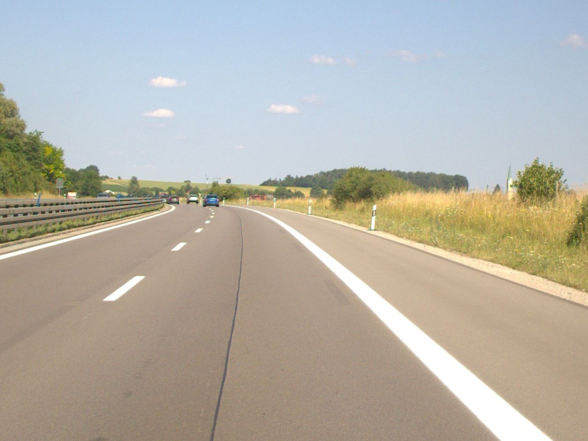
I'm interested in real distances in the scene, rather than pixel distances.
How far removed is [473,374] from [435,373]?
1.03 feet

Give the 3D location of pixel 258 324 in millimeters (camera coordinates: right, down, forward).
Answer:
(-400, 1175, 17266)

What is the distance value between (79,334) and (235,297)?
588cm

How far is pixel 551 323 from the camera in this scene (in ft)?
59.0

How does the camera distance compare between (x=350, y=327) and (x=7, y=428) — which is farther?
(x=350, y=327)

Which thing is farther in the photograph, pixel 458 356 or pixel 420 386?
pixel 458 356

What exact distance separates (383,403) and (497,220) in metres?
39.6

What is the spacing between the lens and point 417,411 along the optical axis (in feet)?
34.8

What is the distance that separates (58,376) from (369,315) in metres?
6.74

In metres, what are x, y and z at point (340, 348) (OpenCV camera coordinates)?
(0.45, 1.23, 14.79)

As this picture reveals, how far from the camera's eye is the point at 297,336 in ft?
52.0

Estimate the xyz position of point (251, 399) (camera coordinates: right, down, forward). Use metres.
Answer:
(-0.31, 1.30, 11.07)

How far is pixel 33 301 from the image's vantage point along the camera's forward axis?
66.8ft

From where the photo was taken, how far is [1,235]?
39.0 meters

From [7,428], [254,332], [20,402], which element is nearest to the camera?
[7,428]

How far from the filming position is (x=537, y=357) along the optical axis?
14055mm

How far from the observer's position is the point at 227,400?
11.0 metres

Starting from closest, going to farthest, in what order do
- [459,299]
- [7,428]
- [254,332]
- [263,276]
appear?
[7,428]
[254,332]
[459,299]
[263,276]

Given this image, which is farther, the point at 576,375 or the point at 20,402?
the point at 576,375

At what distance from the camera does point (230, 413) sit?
10369 mm

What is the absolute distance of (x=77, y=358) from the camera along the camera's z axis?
13587mm

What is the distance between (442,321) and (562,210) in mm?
25575

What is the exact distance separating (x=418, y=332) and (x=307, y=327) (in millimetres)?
1248
